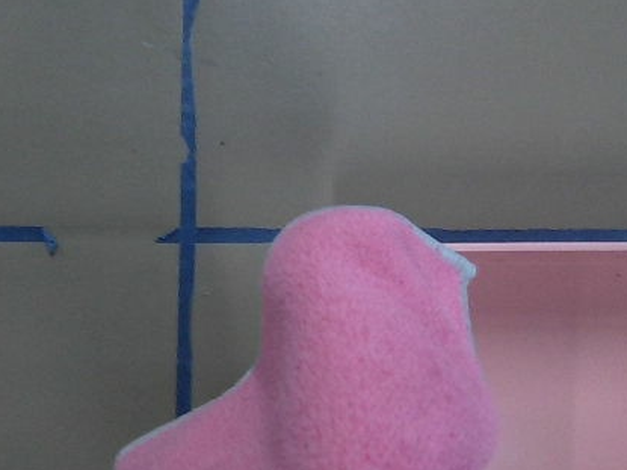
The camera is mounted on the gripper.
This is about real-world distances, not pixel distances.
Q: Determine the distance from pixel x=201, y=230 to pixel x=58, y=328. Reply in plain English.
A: approx 10.8 cm
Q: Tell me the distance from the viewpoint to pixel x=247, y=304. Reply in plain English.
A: Roughly 43.6 cm from the viewpoint.
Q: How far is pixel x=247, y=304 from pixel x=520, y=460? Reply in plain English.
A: About 20.0 cm apart.
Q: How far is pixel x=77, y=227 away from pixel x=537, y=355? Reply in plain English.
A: Around 30.0 cm, point to point.
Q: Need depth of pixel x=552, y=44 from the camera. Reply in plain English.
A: 45.5 cm from the camera.
